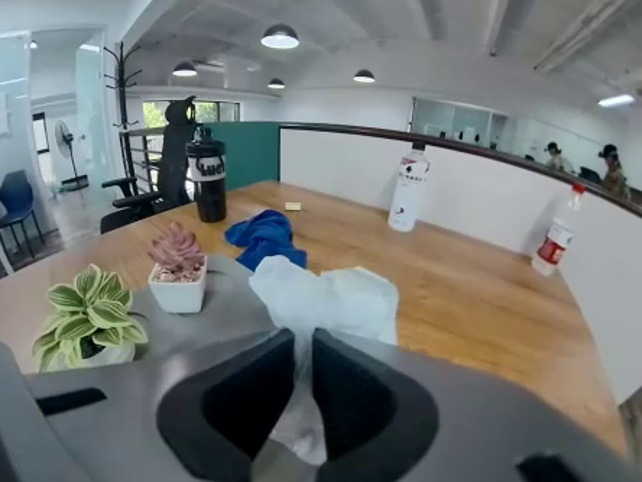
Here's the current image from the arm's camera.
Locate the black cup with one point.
x=208, y=171

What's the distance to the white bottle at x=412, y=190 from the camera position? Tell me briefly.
About 18.3 inches.

